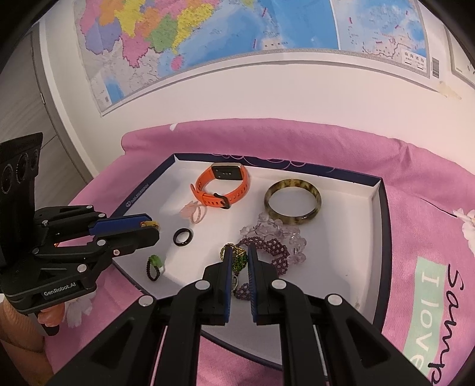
1. Does the white tray @ (x=343, y=251) need to be pushed right or left to be horizontally centred in the photo? Return JSON.
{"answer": "left"}
2. Toward the white tray @ (x=343, y=251), does the orange watch need to move up or down in the image? Return JSON.
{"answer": "down"}
3. Is the orange watch slimmer than 4 cm? Return JSON.
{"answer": false}
4. From the camera's view, to reach the white tray @ (x=343, y=251), which way must the orange watch travel horizontally? Return JSON.
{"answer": "right"}
5. So to get the white tray @ (x=343, y=251) to the orange watch, are we moving it closer to the camera or farther from the camera? Return JSON.
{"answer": "farther"}
